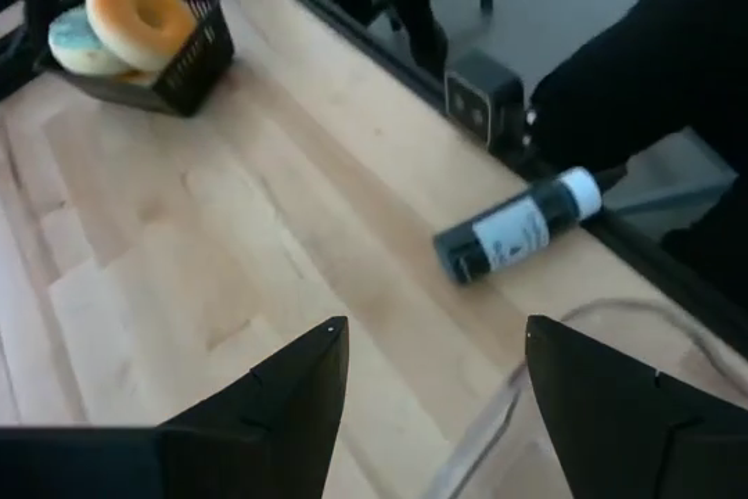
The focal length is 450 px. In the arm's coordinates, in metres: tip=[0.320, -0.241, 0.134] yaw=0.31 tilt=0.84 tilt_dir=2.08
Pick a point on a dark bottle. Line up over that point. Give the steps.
Dark bottle: pixel (513, 240)
Going straight down, the gripper lands at: (477, 412)
Error right in the image ≈ 0.027 m
Error up in the image ≈ 0.084 m
Image right, in the arm's axes = (cos(yaw), sin(yaw)) = (cos(0.31), sin(0.31)) = (0.952, 0.305)
Image up, in the arm's axes = (-sin(yaw), cos(yaw)) = (-0.305, 0.952)
Move = error right × image right + error up × image up = 0.027 × (0.952, 0.305) + 0.084 × (-0.305, 0.952) = (0.000, 0.088) m
Target = tip + move = (0.320, -0.241) + (0.000, 0.088) = (0.320, -0.153) m
Distance to move = √(0.000² + 0.088²) = 0.088 m
Lined up to begin with (within 0.02 m)? 0.088 ≥ 0.02, so no
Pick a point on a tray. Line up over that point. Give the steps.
Tray: pixel (190, 81)
Going straight down, the gripper lands at: (477, 412)
Error right in the image ≈ -0.219 m
Error up in the image ≈ 0.269 m
Image right, in the arm's axes = (cos(yaw), sin(yaw)) = (cos(0.31), sin(0.31)) = (0.952, 0.305)
Image up, in the arm's axes = (-sin(yaw), cos(yaw)) = (-0.305, 0.952)
Move = error right × image right + error up × image up = -0.219 × (0.952, 0.305) + 0.269 × (-0.305, 0.952) = (-0.291, 0.189) m
Target = tip + move = (0.320, -0.241) + (-0.291, 0.189) = (0.029, -0.052) m
Distance to move = √((-0.291)² + 0.189²) = 0.347 m
Lined up to begin with (within 0.02 m)? 0.347 ≥ 0.02, so no
